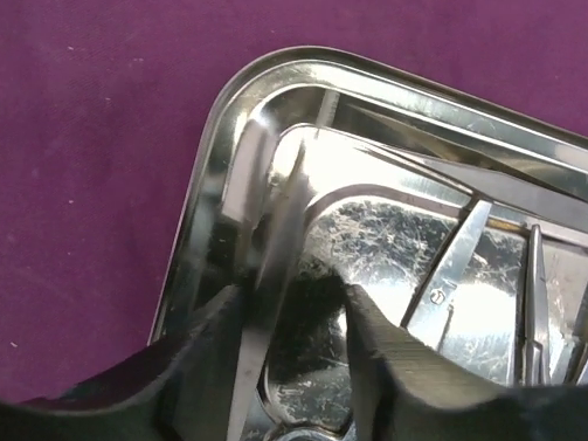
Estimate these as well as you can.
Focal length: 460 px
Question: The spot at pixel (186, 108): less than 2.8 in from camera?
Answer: No.

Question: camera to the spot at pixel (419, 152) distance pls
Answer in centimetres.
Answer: It's about 15 cm away.

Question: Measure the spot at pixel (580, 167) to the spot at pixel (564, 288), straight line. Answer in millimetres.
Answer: I get 45 mm.

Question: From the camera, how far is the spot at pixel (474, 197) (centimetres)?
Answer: The spot at pixel (474, 197) sits about 15 cm away.

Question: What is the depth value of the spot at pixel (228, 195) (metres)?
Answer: Estimated at 0.14 m.

